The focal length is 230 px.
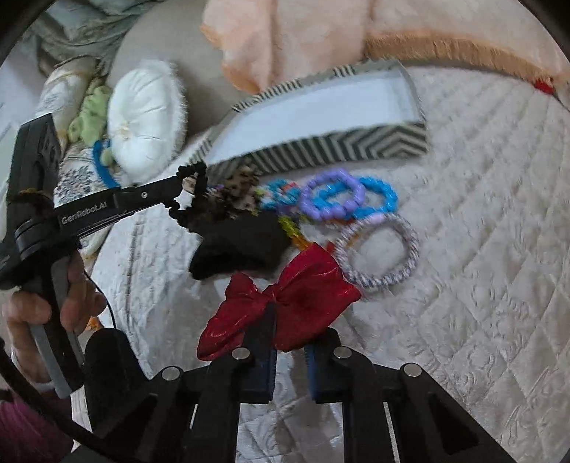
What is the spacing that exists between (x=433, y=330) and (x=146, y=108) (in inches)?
26.90

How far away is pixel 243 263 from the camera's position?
18.3 cm

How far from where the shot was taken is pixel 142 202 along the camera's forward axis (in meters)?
0.15

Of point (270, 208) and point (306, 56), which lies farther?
point (306, 56)

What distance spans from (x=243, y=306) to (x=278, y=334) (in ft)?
0.12

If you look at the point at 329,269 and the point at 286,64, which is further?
the point at 286,64

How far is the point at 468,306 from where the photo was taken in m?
0.10

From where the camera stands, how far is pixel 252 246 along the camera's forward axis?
16.4 cm

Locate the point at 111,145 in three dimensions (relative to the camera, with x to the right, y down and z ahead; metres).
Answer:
(-0.599, -0.316, 0.587)

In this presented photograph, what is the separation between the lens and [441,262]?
0.12 meters

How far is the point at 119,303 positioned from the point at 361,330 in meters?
0.38

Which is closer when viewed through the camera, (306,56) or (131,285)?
(131,285)

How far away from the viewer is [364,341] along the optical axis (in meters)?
0.12

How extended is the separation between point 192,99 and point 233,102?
0.14m

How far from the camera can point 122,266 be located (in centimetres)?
36.7

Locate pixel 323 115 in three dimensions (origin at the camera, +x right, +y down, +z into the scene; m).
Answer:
(0.054, -0.164, 0.289)

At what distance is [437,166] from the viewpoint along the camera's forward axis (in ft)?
0.54

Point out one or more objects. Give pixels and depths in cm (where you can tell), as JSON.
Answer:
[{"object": "black bow", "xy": [242, 244], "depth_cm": 16.8}, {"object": "red bow", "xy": [283, 309], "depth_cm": 10.7}, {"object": "speckled hair ring", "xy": [379, 253]}, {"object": "purple bead bracelet", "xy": [332, 198]}, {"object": "quilted bed", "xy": [467, 284], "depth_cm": 10.6}, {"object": "blue bead bracelet", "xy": [379, 198]}]
